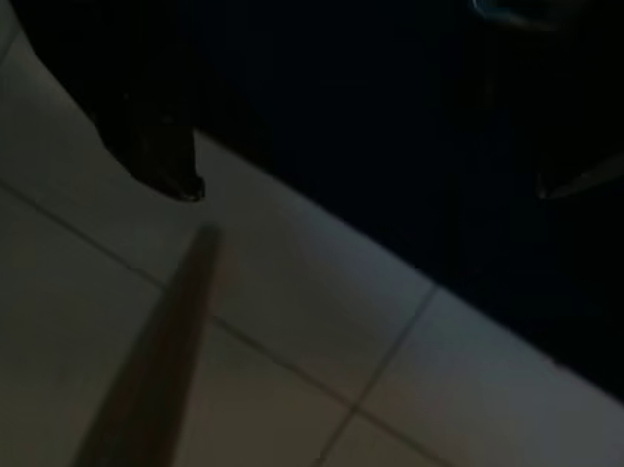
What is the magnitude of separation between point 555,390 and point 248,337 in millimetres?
361

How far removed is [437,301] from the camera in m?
0.668

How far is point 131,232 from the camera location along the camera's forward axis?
696 mm

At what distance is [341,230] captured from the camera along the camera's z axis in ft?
2.198

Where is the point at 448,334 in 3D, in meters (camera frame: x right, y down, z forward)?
(0.157, 0.116, 0.671)

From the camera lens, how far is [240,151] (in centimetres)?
67.1

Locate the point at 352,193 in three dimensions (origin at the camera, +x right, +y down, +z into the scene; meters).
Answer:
(0.045, -0.044, 0.663)

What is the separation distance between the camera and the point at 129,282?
27.70 inches

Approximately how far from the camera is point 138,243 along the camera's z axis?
697 millimetres

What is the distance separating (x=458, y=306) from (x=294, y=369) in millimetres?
207

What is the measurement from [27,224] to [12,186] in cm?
5.0

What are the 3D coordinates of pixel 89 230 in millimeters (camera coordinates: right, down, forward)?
(-265, -3, 705)

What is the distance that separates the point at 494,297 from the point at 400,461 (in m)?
0.228

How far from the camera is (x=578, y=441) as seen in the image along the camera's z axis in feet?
2.182

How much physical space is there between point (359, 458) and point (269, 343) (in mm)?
179

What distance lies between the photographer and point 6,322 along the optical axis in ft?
2.418

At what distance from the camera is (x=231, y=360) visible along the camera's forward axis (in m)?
0.701

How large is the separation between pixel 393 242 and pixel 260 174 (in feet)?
0.556
